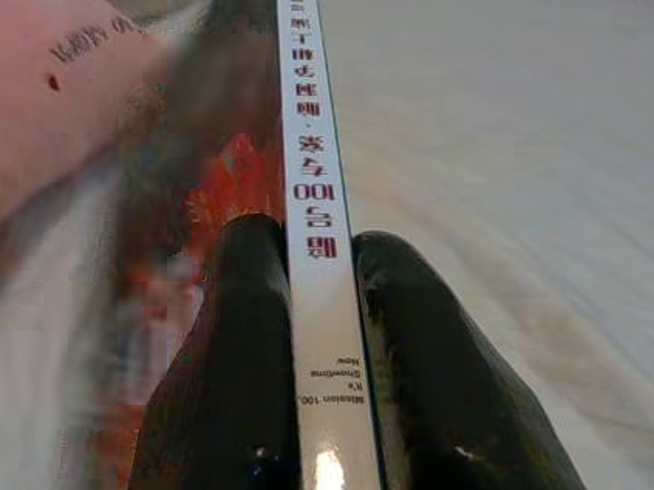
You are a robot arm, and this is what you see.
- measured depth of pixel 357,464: 6.8 cm.
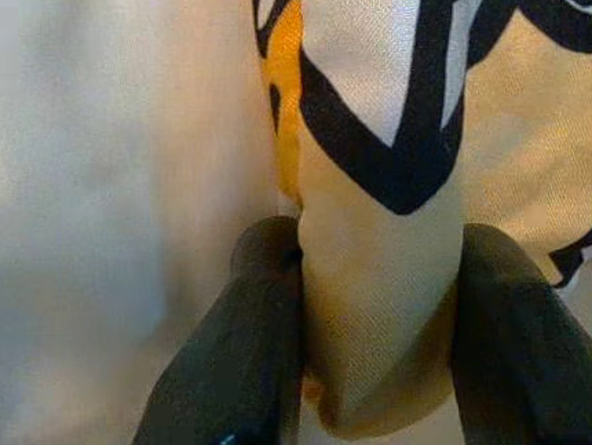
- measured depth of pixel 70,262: 9.2 cm.
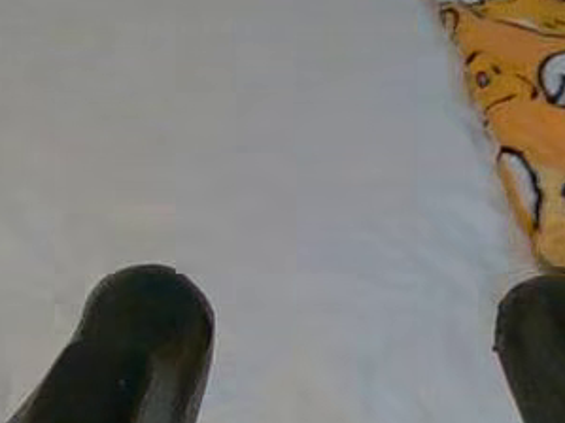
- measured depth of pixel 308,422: 32.6 cm.
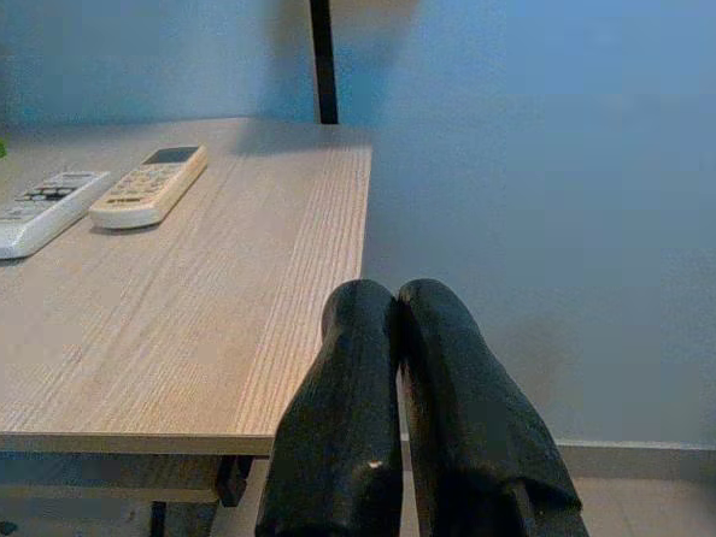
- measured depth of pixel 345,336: 7.8 cm.
